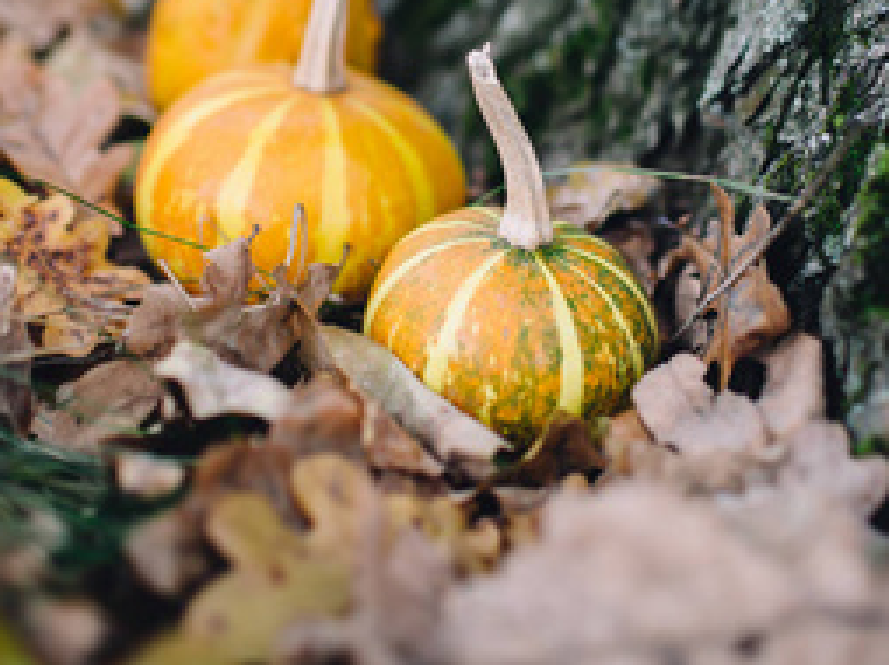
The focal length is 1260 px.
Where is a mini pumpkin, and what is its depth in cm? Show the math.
Pixel: (512, 299)
Edge pixels: (470, 57), (565, 411)
Apparent span = √((565 − 470)² + (411 − 57)²) = 367 px
True span ≈ 10.2 cm
Distance = focal length × true span ÷ apparent span = 1260 × 10.2 ÷ 367 = 35.0 cm
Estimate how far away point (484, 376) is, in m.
0.341
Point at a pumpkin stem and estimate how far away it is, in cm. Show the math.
Pixel: (512, 155)
Edge pixels: (481, 50), (540, 246)
Apparent span = √((540 − 481)² + (246 − 50)²) = 205 px
True span ≈ 5.9 cm
Distance = focal length × true span ÷ apparent span = 1260 × 5.9 ÷ 205 = 36.3 cm
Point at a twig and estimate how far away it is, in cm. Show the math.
Pixel: (775, 229)
Edge pixels: (677, 337), (866, 124)
Apparent span = √((866 − 677)² + (337 − 124)²) = 285 px
True span ≈ 7.7 cm
Distance = focal length × true span ÷ apparent span = 1260 × 7.7 ÷ 285 = 34.0 cm
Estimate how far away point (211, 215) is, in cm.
38.6
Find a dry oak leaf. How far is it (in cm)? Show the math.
Pixel: (239, 313)
Edge pixels: (134, 316), (323, 302)
Apparent span = √((323 − 134)² + (316 − 302)²) = 190 px
True span ≈ 5.2 cm
Distance = focal length × true span ÷ apparent span = 1260 × 5.2 ÷ 190 = 34.5 cm
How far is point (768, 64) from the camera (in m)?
0.370
